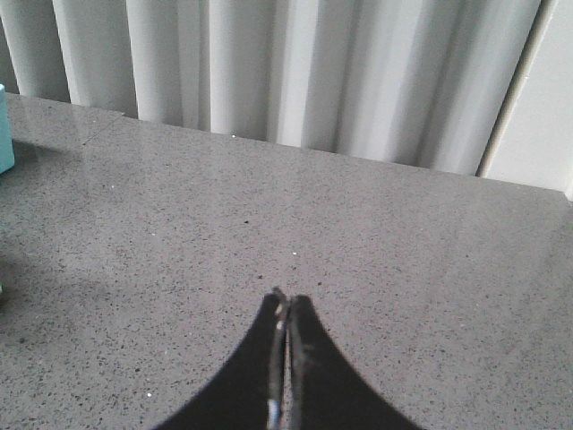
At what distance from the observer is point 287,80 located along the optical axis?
65.6cm

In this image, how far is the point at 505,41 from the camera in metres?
0.556

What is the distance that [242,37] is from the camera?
0.635m

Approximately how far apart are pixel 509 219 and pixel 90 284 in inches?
19.59

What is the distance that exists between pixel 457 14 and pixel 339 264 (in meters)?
0.377

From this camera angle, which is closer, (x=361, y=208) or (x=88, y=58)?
(x=361, y=208)

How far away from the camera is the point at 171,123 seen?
2.407 ft

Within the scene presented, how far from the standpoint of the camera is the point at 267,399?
0.224 ft

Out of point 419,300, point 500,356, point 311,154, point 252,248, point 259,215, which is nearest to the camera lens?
point 500,356

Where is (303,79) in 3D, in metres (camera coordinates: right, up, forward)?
(0.019, 0.185, 0.644)

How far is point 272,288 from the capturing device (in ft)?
1.409

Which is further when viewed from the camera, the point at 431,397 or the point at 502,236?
the point at 502,236

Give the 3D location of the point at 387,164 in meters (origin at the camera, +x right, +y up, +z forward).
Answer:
(0.148, 0.063, 0.668)

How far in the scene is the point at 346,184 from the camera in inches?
23.85

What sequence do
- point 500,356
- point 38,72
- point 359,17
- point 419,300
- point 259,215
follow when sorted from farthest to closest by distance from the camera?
point 38,72 > point 359,17 > point 259,215 > point 419,300 > point 500,356

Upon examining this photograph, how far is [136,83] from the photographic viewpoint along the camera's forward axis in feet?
2.278

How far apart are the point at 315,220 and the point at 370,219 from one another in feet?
0.227

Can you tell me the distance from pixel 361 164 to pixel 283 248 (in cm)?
24.0

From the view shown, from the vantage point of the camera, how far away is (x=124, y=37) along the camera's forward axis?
685 millimetres

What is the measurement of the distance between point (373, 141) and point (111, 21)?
443mm

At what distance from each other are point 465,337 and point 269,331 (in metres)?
0.363

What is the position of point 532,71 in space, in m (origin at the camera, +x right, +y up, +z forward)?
(0.308, 0.171, 0.563)

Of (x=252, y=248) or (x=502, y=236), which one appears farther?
(x=502, y=236)
